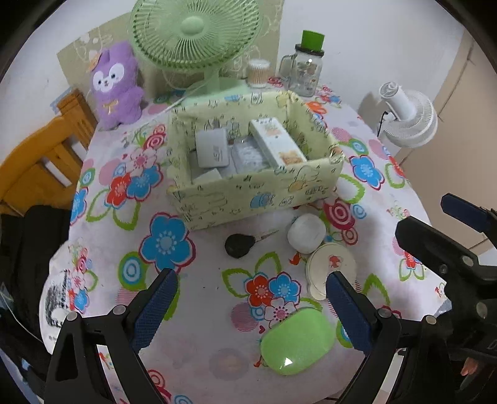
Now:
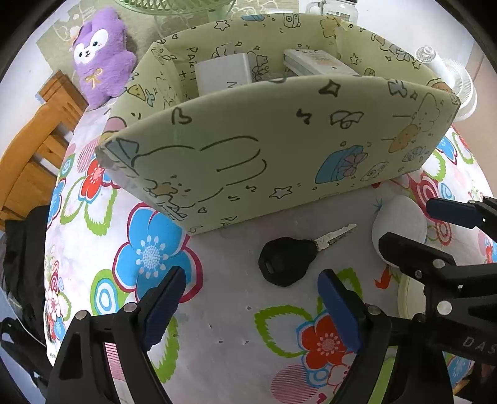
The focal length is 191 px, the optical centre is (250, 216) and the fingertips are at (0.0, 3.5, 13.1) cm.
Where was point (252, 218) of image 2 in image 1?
[222, 223]
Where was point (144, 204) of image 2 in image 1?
[164, 213]
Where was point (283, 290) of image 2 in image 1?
[236, 259]
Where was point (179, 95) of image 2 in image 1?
[185, 150]
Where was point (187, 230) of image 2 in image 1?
[189, 227]
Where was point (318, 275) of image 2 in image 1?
[255, 254]
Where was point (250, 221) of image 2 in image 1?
[221, 225]
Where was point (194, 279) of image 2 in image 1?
[191, 254]
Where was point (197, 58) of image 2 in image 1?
[196, 125]
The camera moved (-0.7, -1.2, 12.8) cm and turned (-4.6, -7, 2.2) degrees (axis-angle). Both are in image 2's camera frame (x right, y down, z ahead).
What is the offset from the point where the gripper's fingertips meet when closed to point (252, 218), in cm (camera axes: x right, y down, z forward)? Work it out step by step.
Same point in image 1: (222, 223)
Lens distortion: small
With the camera's turn undone = (222, 223) rotated by (4.6, 7, -2.2) degrees = (246, 208)
Parallax in y = 208 - 218 = -10 px
Pixels from centre = 208 - 216 = -8 px
Depth = (focal length × move down - pixels from centre × move ahead) / parallax = (191 × (-1.2) - (-8) × 12.8) / (-10) = (-229.2 - (-102.4)) / (-10) = -126.8 / (-10) = 12.7 cm
Right of the camera = (x - centre x) × depth / focal length = (252 - 250) × 12.7 / 191 = 0.1 cm
Down from the camera = (y - centre y) × depth / focal length = (218 - 216) × 12.7 / 191 = 0.1 cm
Offset = (right, down, depth) - fingertips = (0.1, 0.1, 12.7) - (0.0, 3.5, 13.1) = (0.1, -3.4, -0.4) cm
Between the fingers? no
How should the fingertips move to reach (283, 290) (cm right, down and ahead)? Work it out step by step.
Same point in image 1: (236, 259)
Lens distortion: too large to triangulate
Depth ≈ 11.6 cm
Right of the camera ≈ 2.1 cm
Down from the camera ≈ 4.7 cm
Offset = (right, down, depth) - fingertips = (2.1, 4.7, 11.6) - (0.0, 3.5, 13.1) = (2.1, 1.2, -1.5) cm
Between the fingers? maybe
